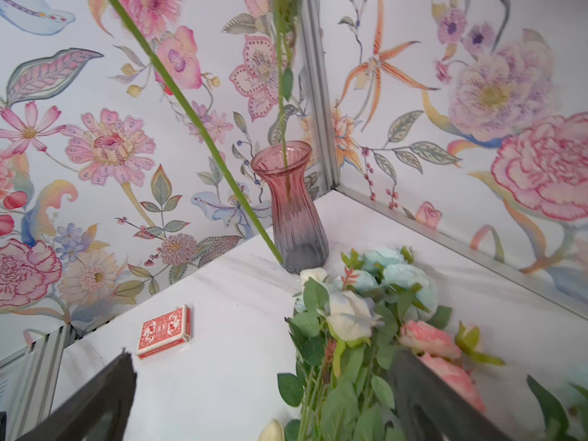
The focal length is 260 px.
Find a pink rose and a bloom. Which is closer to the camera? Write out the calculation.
Pink rose: at (423, 337), depth: about 29.5 cm
Bloom: at (14, 274), depth: about 51.8 cm
Depths: 29.5 < 51.8
Closer: pink rose
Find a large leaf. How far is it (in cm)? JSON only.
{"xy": [42, 76], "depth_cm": 42.3}
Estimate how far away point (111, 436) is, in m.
0.066
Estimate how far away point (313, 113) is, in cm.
63.3
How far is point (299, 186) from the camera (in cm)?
40.6
